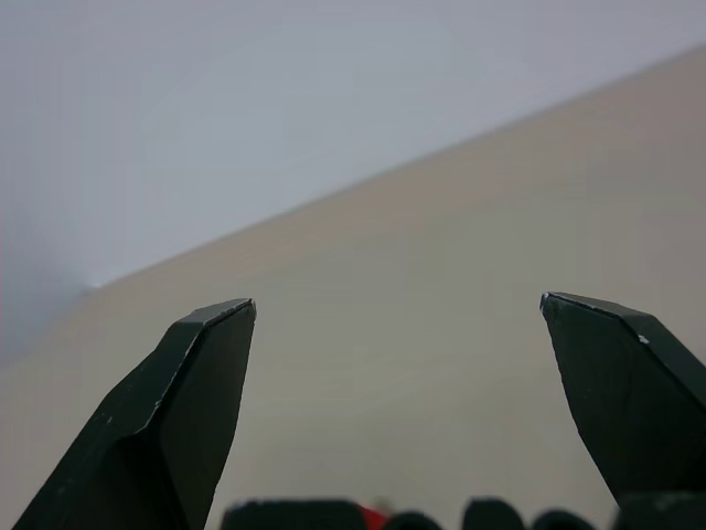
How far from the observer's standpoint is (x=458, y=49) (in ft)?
1.538

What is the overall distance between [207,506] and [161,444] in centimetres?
2.0

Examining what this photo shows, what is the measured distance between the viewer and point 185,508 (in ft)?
0.212

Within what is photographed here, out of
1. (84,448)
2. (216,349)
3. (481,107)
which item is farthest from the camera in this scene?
(481,107)

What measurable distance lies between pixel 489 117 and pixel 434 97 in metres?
0.068

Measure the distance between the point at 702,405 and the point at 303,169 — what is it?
56.9cm

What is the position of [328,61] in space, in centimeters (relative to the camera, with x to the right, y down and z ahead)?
(-2.2, -23.7, 50.5)

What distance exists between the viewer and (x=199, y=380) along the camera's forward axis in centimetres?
7.1

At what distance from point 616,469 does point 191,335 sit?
0.078 metres

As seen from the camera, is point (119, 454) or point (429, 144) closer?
point (119, 454)

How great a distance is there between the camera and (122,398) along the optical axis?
0.063 metres

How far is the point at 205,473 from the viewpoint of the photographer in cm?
7.1

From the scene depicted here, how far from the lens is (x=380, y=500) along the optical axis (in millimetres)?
195

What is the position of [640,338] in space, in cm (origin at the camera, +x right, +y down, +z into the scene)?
(4.9, 1.2, 7.1)

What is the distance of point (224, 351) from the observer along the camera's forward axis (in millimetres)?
83

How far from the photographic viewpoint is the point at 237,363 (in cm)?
9.0

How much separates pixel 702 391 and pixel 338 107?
0.523 meters

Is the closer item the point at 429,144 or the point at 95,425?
the point at 95,425

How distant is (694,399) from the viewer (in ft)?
0.200

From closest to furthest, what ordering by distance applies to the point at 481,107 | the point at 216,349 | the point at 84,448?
1. the point at 84,448
2. the point at 216,349
3. the point at 481,107

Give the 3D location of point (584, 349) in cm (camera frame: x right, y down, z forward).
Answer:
(4.7, 1.7, 8.6)

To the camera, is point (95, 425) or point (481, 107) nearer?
point (95, 425)

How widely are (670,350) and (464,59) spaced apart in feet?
1.562
